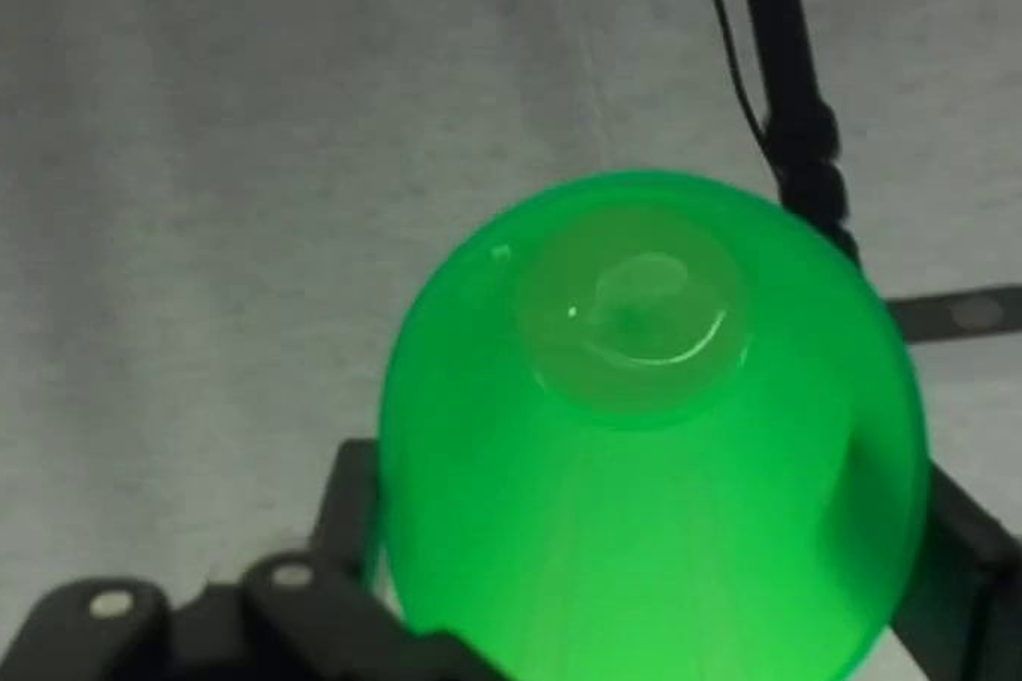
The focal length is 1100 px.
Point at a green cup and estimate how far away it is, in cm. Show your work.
Location: (640, 510)
Endpoints: (380, 452), (927, 452)
Apparent size = 927 - 380 = 547 px
Real size ≈ 7.2 cm
Depth = focal length · real size / apparent size = 1100 · 7.2 / 547 = 14.5 cm
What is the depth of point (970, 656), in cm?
12.9
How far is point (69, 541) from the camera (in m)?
1.05
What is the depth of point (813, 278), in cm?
14.7
